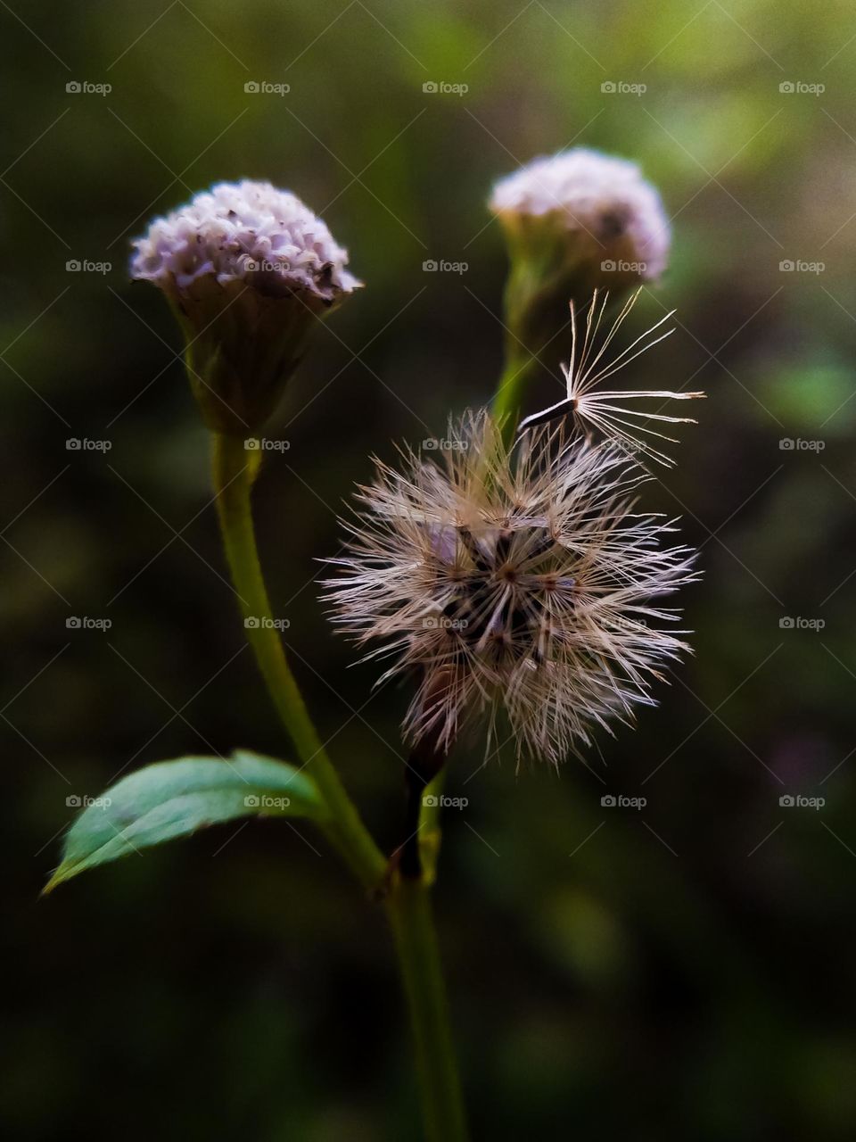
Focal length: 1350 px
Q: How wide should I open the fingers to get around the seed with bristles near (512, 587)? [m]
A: about 0.013 meters
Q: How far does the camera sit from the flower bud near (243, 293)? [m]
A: about 0.049 meters
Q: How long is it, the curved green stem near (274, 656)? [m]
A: about 0.019 meters
